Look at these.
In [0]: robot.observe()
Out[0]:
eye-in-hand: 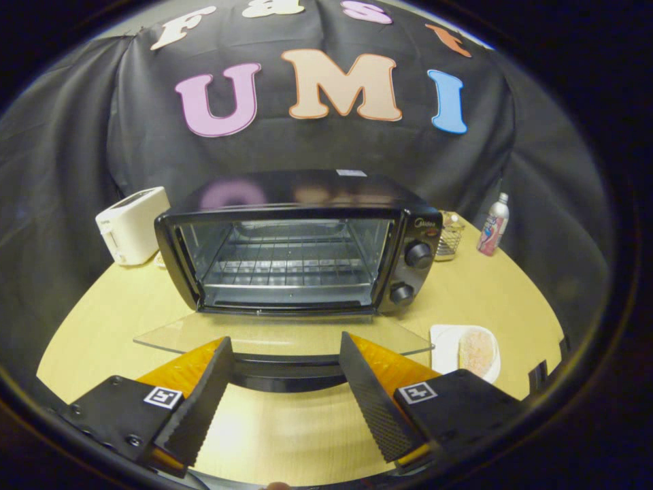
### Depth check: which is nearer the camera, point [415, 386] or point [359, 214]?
point [415, 386]

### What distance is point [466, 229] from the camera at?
68.1 cm

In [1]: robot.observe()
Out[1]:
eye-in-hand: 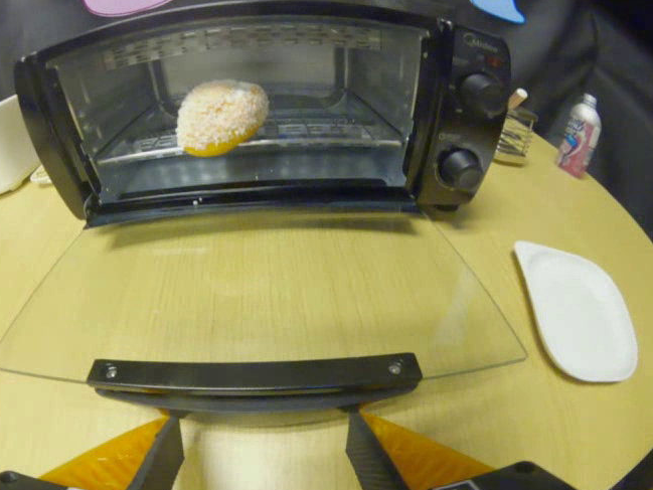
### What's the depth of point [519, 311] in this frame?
22.0 cm

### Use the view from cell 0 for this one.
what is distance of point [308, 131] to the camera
58.5 cm

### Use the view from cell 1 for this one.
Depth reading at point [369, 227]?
27.2 cm

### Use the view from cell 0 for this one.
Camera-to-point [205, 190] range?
28.5 cm

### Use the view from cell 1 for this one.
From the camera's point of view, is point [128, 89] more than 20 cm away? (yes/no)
yes

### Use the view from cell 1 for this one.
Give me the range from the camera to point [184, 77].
33.0 cm

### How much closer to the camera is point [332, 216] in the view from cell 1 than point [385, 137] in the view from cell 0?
33.5 cm

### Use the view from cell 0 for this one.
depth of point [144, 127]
48.1 cm

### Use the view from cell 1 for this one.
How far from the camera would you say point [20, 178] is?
31.8 cm

